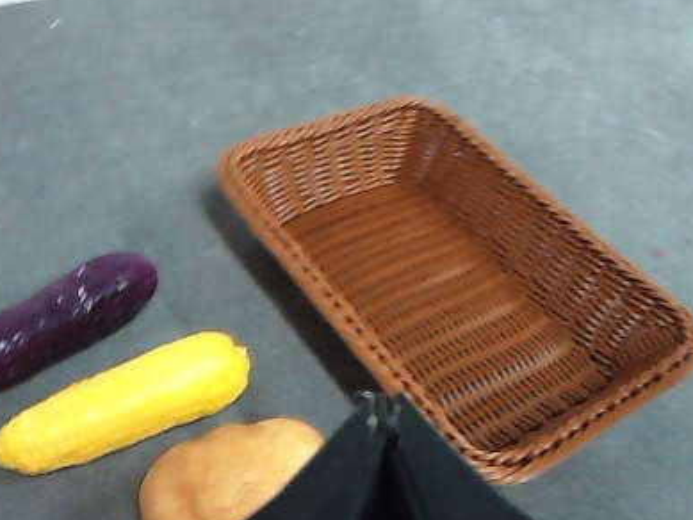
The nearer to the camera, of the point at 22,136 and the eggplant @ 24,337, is the eggplant @ 24,337.
